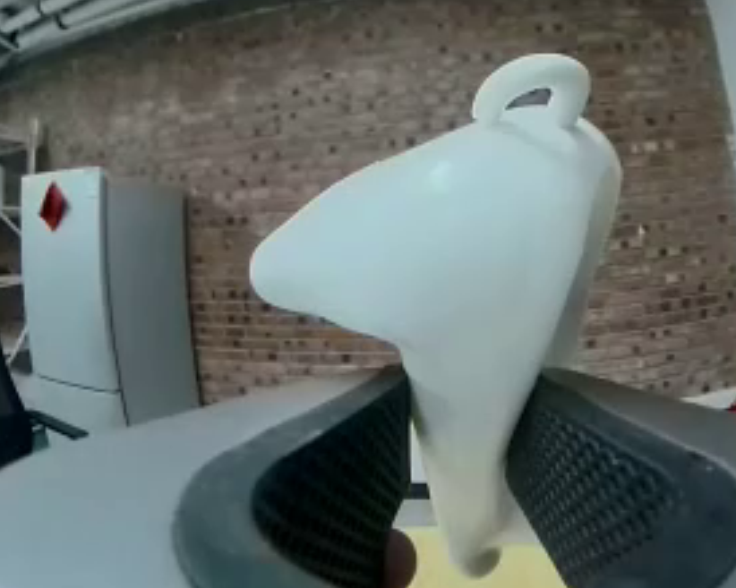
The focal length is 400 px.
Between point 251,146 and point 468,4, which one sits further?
point 251,146

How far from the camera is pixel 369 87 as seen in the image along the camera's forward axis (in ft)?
5.181

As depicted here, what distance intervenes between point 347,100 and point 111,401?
1.498 m

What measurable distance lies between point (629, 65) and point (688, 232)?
2.514 feet

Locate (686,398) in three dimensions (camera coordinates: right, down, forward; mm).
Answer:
(1324, 542, 1473)

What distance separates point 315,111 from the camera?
1657 mm

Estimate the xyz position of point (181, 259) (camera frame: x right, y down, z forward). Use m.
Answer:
(-0.856, -0.129, 1.856)

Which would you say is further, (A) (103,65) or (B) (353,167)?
(A) (103,65)

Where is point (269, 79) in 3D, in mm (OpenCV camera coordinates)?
(-485, -950, 1688)

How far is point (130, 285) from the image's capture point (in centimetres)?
153.6

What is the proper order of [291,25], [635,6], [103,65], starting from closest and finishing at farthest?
1. [635,6]
2. [291,25]
3. [103,65]

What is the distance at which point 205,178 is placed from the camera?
6.055 ft

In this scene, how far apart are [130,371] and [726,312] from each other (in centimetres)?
239.5

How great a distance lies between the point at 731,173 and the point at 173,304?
8.182 feet

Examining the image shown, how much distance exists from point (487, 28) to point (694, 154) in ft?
3.485

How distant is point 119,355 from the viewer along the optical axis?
147.5cm

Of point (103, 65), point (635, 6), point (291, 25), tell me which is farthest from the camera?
point (103, 65)

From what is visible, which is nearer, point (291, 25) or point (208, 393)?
point (291, 25)

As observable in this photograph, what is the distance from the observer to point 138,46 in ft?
6.105

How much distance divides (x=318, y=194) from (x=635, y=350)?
149.5cm

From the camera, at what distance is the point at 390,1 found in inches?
58.43

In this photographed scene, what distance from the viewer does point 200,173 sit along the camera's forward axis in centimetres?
184.9

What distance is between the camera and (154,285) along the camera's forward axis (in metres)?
1.674
